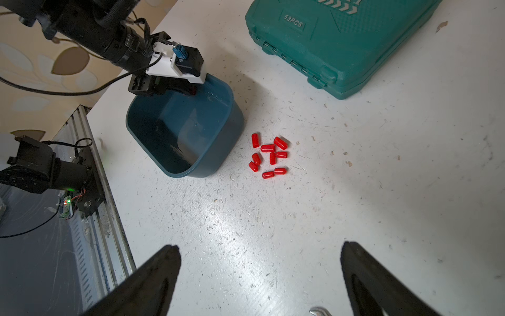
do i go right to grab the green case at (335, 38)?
Yep
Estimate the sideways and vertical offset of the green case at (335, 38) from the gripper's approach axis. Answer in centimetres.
Right 10.5 cm, up 11.2 cm
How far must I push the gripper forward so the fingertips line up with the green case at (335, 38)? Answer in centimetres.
21.8 cm
